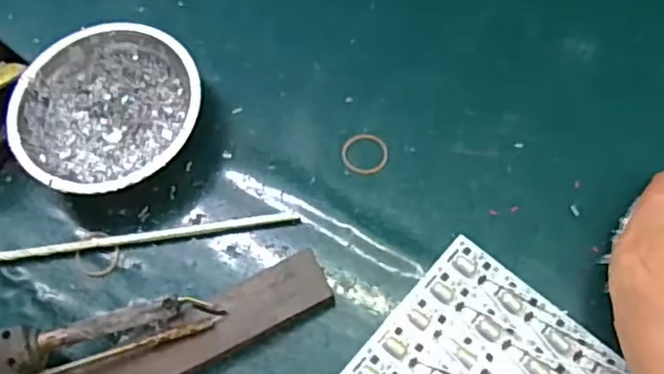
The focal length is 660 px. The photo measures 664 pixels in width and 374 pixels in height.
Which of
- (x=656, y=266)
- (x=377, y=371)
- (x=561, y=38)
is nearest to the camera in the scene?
(x=656, y=266)

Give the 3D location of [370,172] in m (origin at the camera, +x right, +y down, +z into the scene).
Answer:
(0.026, -0.010, 0.447)

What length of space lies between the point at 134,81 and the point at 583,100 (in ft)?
1.052

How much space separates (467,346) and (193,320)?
166mm

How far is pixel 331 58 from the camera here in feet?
1.589

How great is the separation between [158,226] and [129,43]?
13.4cm

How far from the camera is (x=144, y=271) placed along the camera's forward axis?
0.430 meters

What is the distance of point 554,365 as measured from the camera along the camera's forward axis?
1.276 ft

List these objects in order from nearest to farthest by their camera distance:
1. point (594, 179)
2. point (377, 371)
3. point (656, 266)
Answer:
point (656, 266) < point (377, 371) < point (594, 179)

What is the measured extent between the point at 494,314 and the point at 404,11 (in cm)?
23.4

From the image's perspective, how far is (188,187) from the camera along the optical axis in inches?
17.91

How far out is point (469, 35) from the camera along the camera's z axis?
48.3 cm

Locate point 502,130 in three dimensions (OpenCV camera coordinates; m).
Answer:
(0.117, -0.039, 0.451)

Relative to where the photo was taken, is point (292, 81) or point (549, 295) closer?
point (549, 295)

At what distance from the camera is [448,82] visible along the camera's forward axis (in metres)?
0.468

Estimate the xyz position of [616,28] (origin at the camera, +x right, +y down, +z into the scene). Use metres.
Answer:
(0.207, -0.115, 0.477)

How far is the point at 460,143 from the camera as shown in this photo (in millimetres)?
449

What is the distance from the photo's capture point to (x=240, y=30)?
1.650ft

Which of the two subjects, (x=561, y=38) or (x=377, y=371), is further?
(x=561, y=38)

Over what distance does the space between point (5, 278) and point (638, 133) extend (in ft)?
1.432

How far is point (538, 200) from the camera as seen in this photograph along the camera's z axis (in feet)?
1.412

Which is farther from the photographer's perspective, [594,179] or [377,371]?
[594,179]
